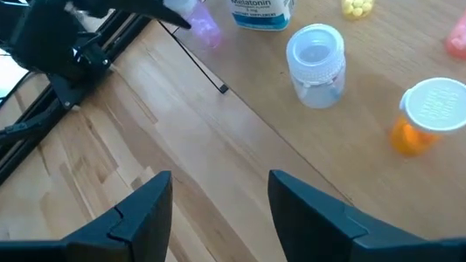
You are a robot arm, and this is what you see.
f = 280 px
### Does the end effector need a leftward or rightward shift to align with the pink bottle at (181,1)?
Pretty sure it's left.

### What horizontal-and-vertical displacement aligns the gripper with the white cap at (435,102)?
Jog 0.102 m right and 0.023 m up.

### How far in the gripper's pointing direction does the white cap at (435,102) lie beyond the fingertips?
0.033 m ahead.

